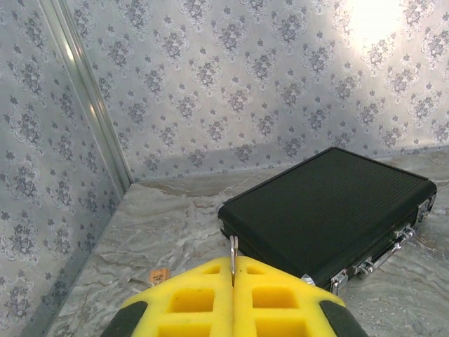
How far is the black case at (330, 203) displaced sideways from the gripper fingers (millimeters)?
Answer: That's 152 mm to the right.
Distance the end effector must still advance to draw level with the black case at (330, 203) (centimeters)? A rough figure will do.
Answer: It's 29 cm.
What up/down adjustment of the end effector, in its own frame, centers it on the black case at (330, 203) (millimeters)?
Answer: The gripper should go 158 mm down.
